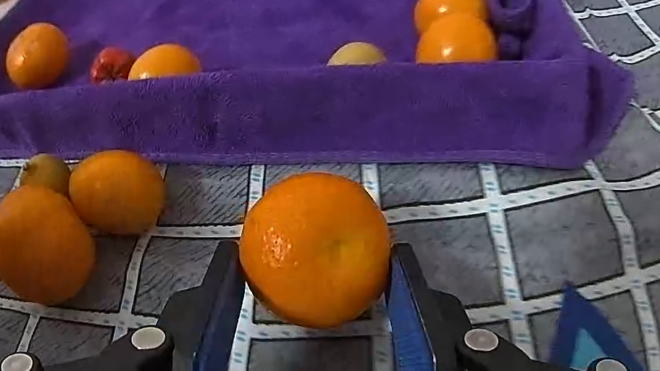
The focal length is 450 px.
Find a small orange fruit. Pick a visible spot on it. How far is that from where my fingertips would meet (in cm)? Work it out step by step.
Where the fingertips would meet: pixel (318, 265), depth ≈ 12.9 cm
Small orange fruit: pixel (316, 238), depth ≈ 10.1 cm
Ahead = object depth − fingertip depth = 10.1 − 12.9 = -2.8 cm
Right of the fingertips ≈ -0.1 cm
Down from the fingertips ≈ -1.4 cm
Distance = √(ahead² + right² + down²) = √((-2.8)² + (-0.1)² + (-1.4)²) = 3.1 cm
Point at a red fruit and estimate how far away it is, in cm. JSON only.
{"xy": [111, 64], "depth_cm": 20.0}
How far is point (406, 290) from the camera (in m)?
0.096
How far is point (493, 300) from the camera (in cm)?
12.2
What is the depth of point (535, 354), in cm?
10.7
